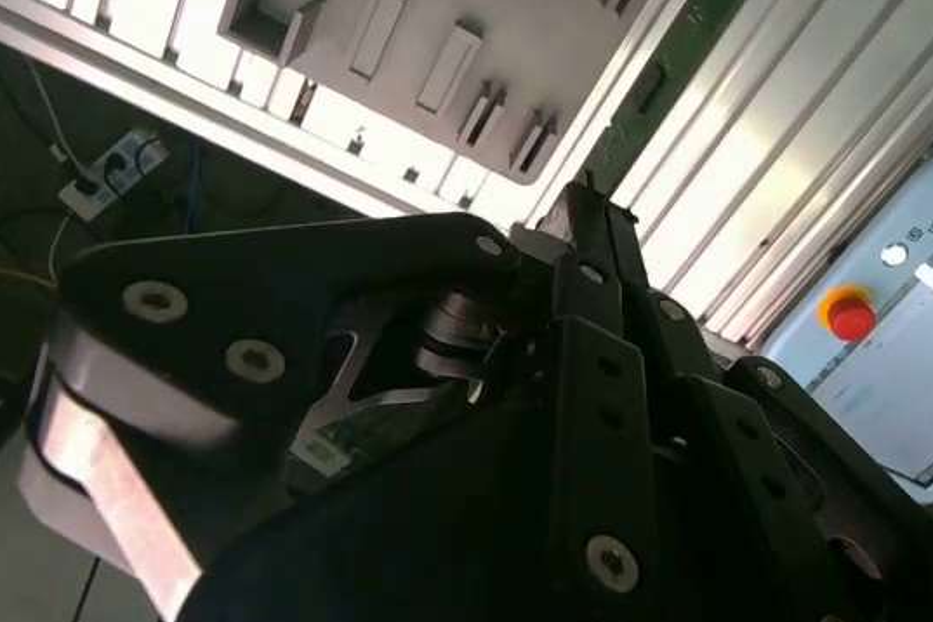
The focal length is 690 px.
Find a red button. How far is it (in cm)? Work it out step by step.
Location: (852, 317)
Endpoints: (836, 304), (866, 335)
Span in the image = sqrt((866 - 836)^2 + (335 - 304)^2) = 43 px
Physical span: about 2.9 cm
Distance from the camera = focal length * physical span / span in the image = 690 * 2.9 / 43 = 46.5 cm
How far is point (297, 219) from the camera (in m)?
1.385
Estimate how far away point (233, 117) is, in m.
0.433
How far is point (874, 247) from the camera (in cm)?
45.0
